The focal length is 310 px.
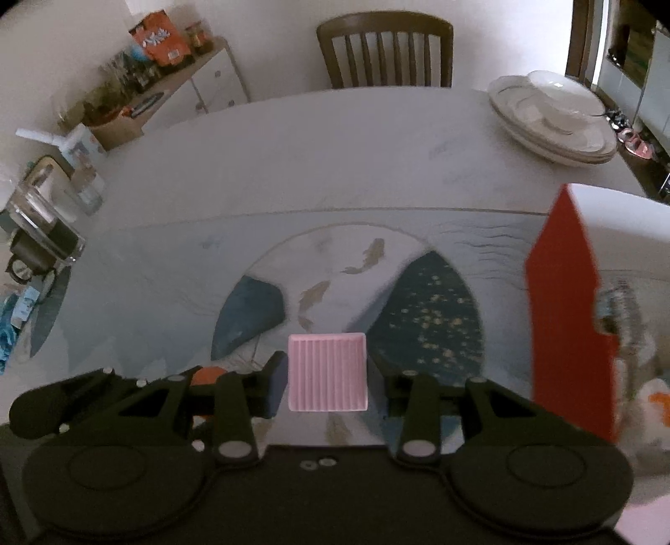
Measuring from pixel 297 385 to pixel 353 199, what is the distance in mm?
247

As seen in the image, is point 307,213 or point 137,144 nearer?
point 307,213

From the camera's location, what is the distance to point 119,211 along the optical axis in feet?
1.49

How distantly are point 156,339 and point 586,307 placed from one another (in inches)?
15.14

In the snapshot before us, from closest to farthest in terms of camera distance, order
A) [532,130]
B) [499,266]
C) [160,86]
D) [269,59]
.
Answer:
1. [499,266]
2. [532,130]
3. [160,86]
4. [269,59]

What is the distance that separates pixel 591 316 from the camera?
0.13 metres

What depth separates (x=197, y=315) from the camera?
0.31 m

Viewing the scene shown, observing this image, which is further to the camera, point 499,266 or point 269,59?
point 269,59

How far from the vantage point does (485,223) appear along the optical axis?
0.29 meters

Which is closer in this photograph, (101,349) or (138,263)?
(101,349)

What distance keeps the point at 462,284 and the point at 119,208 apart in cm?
55.4

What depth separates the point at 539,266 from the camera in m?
0.22

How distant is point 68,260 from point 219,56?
904 mm

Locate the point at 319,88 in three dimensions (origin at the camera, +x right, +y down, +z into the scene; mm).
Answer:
(-43, -780, 1059)

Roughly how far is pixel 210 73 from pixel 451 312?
3.539 feet

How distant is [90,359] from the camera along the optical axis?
311mm

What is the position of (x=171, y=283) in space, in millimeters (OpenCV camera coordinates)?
(-189, -3, 338)

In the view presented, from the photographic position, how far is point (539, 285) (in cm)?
21.8

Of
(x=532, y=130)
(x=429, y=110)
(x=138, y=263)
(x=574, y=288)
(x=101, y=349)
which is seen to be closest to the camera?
(x=574, y=288)

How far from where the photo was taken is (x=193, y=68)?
2.524 feet

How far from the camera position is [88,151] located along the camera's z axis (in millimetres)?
552

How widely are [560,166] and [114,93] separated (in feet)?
3.84

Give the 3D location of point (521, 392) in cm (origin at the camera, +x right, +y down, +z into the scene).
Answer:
(15.4, 8.6, 20.7)
